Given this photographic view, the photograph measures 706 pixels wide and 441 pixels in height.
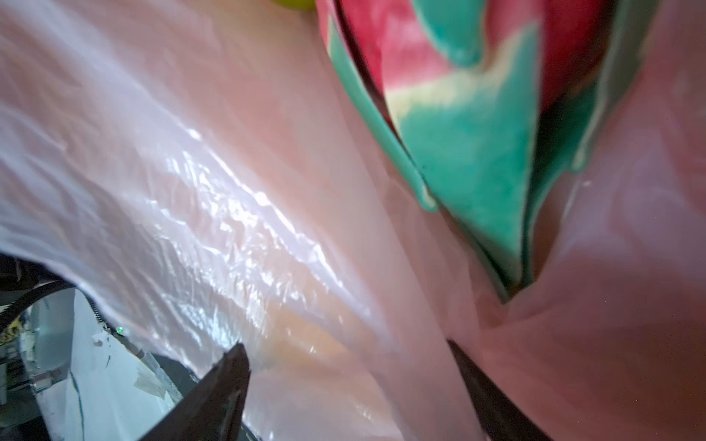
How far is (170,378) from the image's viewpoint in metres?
0.251

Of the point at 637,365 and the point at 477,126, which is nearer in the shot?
the point at 477,126

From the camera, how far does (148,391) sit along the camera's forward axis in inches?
10.94

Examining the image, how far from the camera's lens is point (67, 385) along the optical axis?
427 mm

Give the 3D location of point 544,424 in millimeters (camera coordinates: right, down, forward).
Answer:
(73, 72, 90)

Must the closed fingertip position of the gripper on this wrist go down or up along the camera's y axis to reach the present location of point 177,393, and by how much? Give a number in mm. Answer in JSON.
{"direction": "down", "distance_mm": 118}

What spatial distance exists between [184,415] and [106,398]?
44.8 cm

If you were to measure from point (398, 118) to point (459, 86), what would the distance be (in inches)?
0.56

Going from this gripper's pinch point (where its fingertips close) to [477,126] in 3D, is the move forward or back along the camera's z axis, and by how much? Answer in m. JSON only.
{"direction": "back", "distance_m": 0.042}

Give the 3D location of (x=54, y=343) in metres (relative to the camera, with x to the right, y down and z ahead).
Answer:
(-0.506, 0.213, 0.432)

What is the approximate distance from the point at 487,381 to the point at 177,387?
11.64 inches

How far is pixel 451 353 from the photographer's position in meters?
0.086

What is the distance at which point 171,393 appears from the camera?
253 millimetres

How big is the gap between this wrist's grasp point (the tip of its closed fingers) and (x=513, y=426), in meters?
0.055

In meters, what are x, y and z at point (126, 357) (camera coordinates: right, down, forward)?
(-0.264, 0.164, 0.300)

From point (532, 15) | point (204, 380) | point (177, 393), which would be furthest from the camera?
point (177, 393)

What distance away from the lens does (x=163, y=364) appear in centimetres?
25.8

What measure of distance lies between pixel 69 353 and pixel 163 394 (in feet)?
1.037

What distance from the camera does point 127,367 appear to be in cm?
30.2

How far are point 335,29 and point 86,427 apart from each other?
0.628m

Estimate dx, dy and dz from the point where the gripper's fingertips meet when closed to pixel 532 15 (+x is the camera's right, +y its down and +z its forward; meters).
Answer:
(0.033, -0.082, -0.052)

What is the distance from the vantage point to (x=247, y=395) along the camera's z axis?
0.438 feet

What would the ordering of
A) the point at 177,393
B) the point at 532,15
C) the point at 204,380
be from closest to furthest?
1. the point at 532,15
2. the point at 204,380
3. the point at 177,393

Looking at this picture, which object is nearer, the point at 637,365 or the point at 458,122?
the point at 458,122

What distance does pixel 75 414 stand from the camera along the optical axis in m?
0.412

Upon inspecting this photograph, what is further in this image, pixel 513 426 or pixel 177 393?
pixel 177 393
